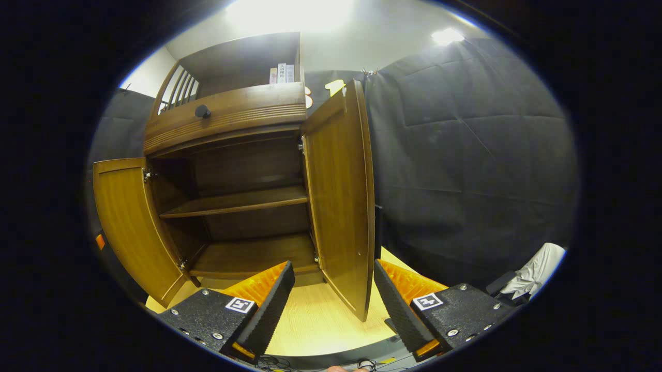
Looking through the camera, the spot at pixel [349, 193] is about 212 millimeters away.
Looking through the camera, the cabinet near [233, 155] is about 603 millimeters away.
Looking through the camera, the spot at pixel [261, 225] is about 698 millimeters away.
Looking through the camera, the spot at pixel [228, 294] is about 71 millimeters away.
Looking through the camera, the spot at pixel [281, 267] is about 129 millimeters away.
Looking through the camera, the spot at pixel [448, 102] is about 533 millimeters away.
